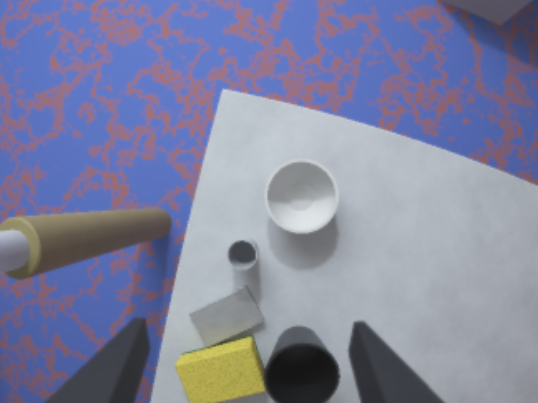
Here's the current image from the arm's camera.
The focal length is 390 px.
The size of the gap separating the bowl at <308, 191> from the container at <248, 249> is 0.03 m.
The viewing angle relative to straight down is 2°.
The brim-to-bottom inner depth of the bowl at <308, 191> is 0.03 m.
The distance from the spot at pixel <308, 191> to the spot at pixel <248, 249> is 0.10 m.
